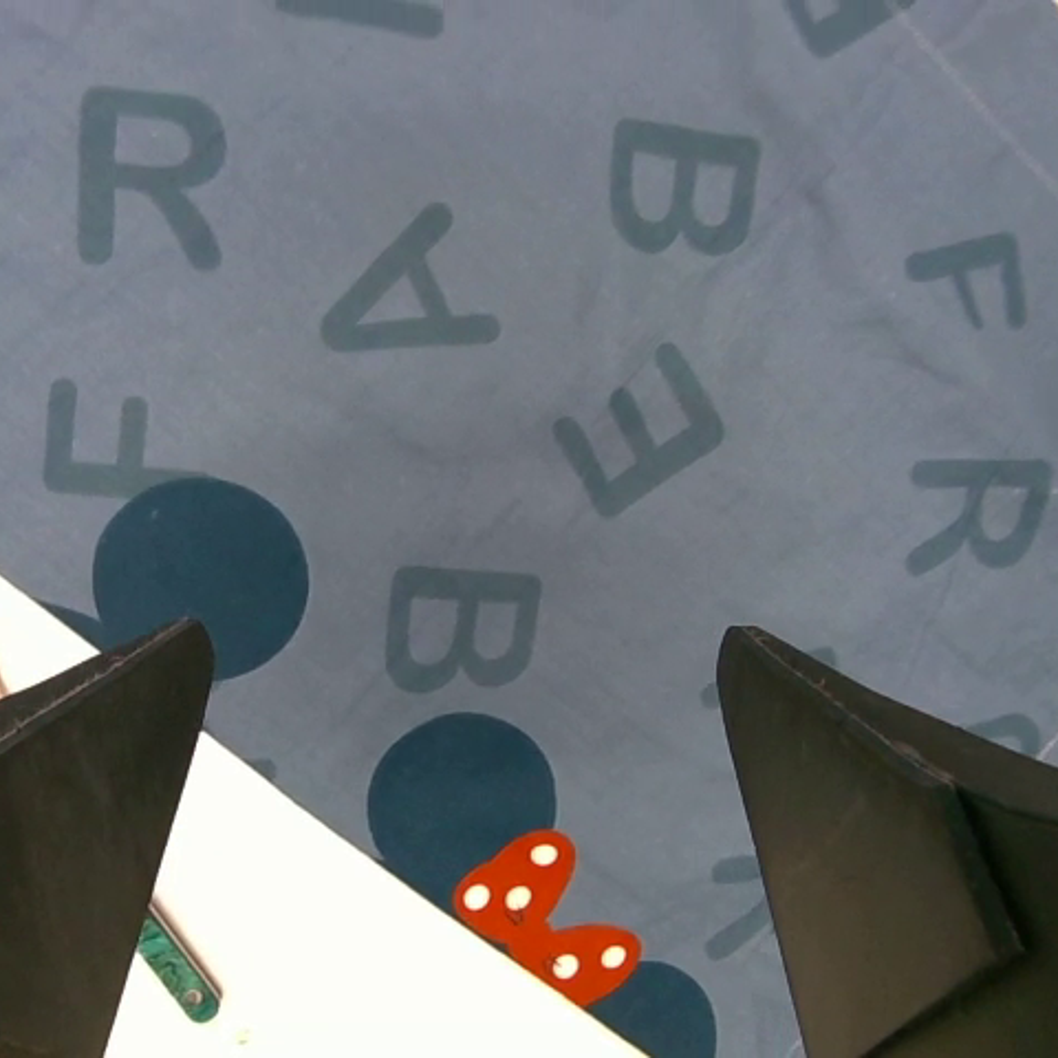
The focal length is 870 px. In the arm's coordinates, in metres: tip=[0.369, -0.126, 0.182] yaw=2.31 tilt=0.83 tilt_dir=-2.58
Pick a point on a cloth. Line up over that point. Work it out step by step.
Cloth: pixel (571, 375)
Going straight down, the gripper lands at: (396, 556)
Error right in the picture: about 0.062 m
Error up in the picture: about 0.065 m
Picture right, in the arm's axes = (cos(yaw), sin(yaw)) = (cos(2.31), sin(2.31)) = (-0.674, 0.739)
Picture up, in the arm's axes = (-sin(yaw), cos(yaw)) = (-0.739, -0.674)
Move = error right * picture right + error up * picture up = 0.062 * (-0.674, 0.739) + 0.065 * (-0.739, -0.674) = (-0.090, 0.002) m
Target = tip + move = (0.369, -0.126) + (-0.090, 0.002) = (0.279, -0.124) m
Distance to move = sqrt((-0.090)^2 + 0.002^2) = 0.090 m
Lined up before moving (within 0.02 m)? 0.090 >= 0.02, so no
